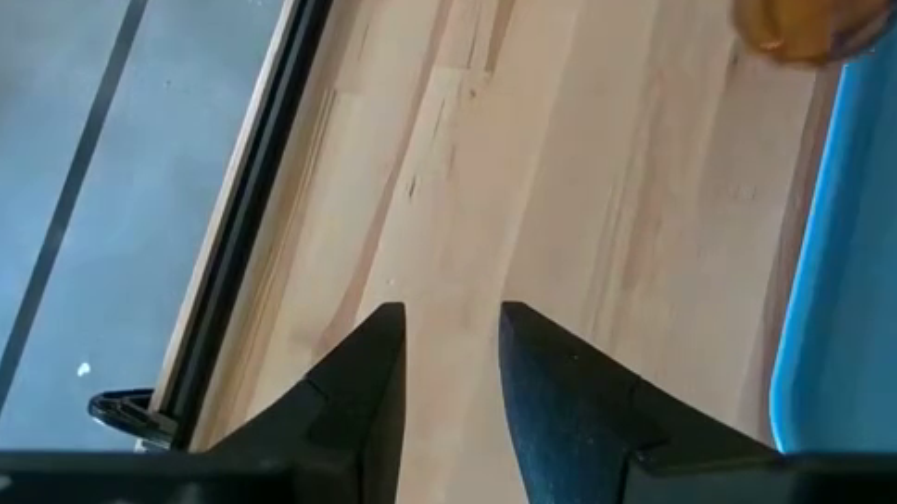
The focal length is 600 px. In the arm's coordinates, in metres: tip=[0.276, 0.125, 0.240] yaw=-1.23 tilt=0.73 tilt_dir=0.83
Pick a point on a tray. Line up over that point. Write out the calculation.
Tray: pixel (884, 362)
Going straight down, the gripper lands at: (604, 378)
Error right in the image ≈ 0.130 m
Error up in the image ≈ 0.005 m
Image right, in the arm's axes = (cos(yaw), sin(yaw)) = (cos(-1.23), sin(-1.23)) = (0.334, -0.942)
Image up, in the arm's axes = (-sin(yaw), cos(yaw)) = (0.942, 0.334)
Move = error right × image right + error up × image up = 0.130 × (0.334, -0.942) + 0.005 × (0.942, 0.334) = (0.048, -0.121) m
New position = tip + move = (0.276, 0.125) + (0.048, -0.121) = (0.324, 0.004) m
Length of the move = √(0.048² + (-0.121)²) = 0.130 m
Lined up before the move (within 0.02 m)? 0.130 ≥ 0.02, so no
